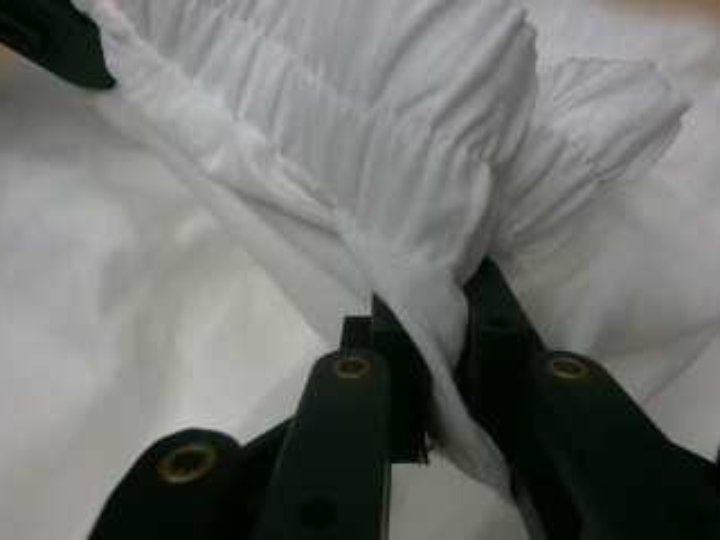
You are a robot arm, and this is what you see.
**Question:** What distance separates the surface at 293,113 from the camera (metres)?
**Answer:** about 0.102 m

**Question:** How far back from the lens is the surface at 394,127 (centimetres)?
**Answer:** about 8.9 cm

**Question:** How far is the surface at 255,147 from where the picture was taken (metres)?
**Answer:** about 0.111 m

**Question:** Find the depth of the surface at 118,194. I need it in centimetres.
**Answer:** about 22.6 cm

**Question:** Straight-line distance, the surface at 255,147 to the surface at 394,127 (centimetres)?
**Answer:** about 3.7 cm

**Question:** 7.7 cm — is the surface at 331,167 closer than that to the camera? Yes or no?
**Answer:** no

